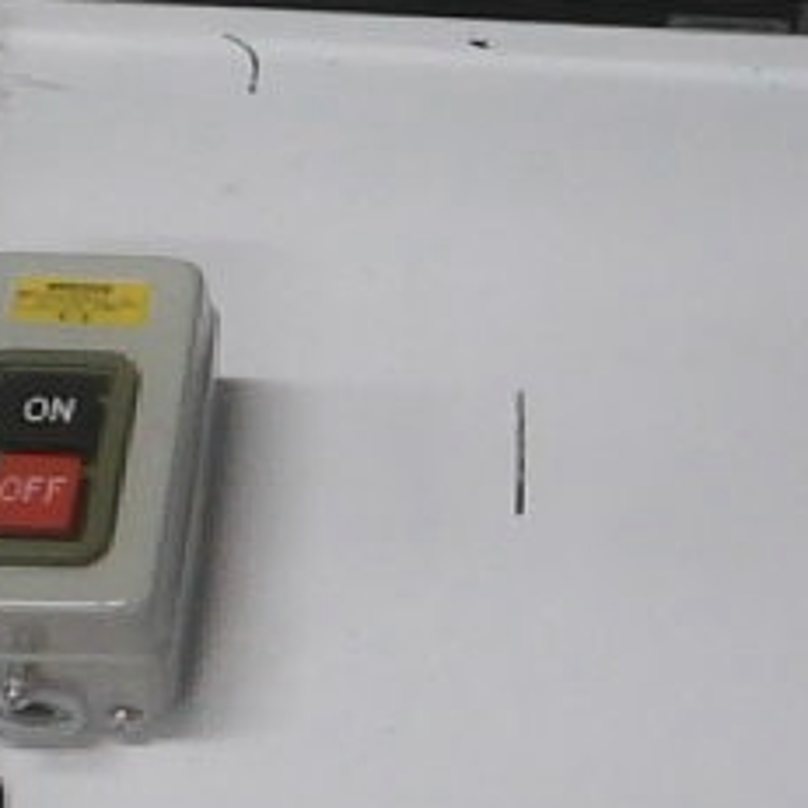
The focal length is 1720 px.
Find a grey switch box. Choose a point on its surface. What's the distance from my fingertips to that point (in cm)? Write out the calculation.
Where the fingertips would meet: pixel (541, 806), depth ≈ 11.7 cm
Grey switch box: pixel (36, 568), depth ≈ 33.8 cm
Forward = object depth - fingertip depth = 33.8 - 11.7 = 22.1 cm
Right of the fingertips ≈ -9.3 cm
Down from the fingertips ≈ 1.4 cm
Total distance = √(forward² + right² + down²) = √(22.1² + (-9.3)² + 1.4²) = 24.0 cm
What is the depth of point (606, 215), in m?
0.481
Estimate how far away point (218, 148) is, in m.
0.489
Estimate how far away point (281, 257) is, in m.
0.463
